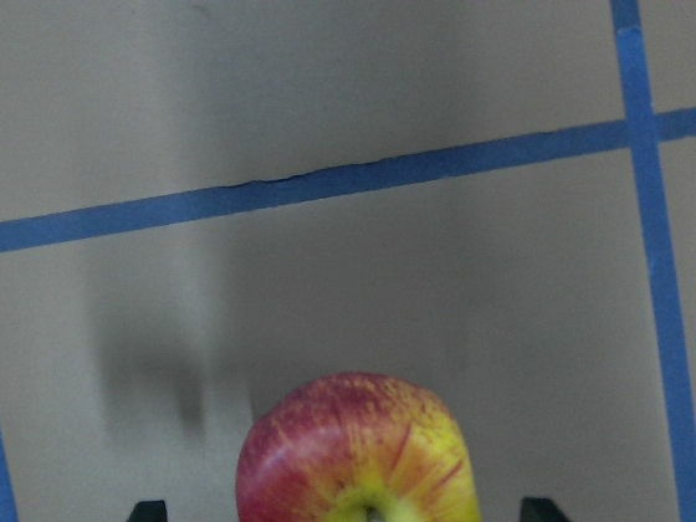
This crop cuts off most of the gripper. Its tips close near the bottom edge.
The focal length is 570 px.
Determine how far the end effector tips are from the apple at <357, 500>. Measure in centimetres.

approximately 1.8 cm

